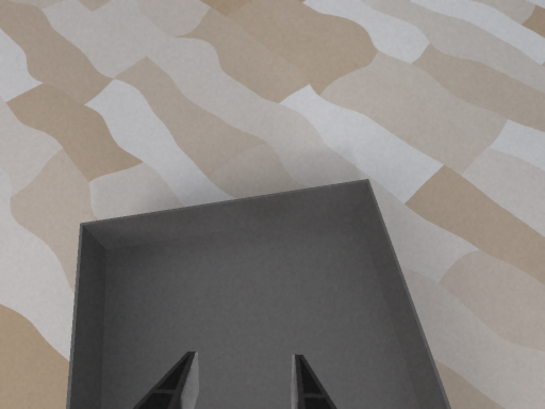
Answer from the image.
Q1. how far apart the tray at <249, 305> and pixel <368, 383>
Answer in a sentence.
A1. The tray at <249, 305> and pixel <368, 383> are 3.8 inches apart.

Q2. Please tell me the depth of the tray at <249, 305> as seen from the camera. Answer in a sentence.
A2. In this image, the depth of the tray at <249, 305> is roughly 11.1 inches.

Q3. What's the camera's distance to pixel <514, 293>? Answer in a sentence.
A3. Pixel <514, 293> has a depth from the camera of 11.4 inches.

Q4. distance from camera to pixel <368, 383>? Answer in a sentence.
A4. From the lens, pixel <368, 383> is about 10.1 inches away.

Q5. Give me the depth of pixel <293, 17>. Answer in a sentence.
A5. Pixel <293, 17> lies at roughly 17.7 inches from the camera.

Q6. Depth of pixel <97, 293> from the viewer? Answer in a sentence.
A6. The distance between the lens and pixel <97, 293> is 10.7 inches.

Q7. What's the camera depth reading for pixel <234, 46>? Answer in a sentence.
A7. The range from the camera to pixel <234, 46> is 16.8 inches.

Q8. Is pixel <377, 165> at less than 6.3 inches from the camera? Write 1 for yes and 0 for no.
A8. 0

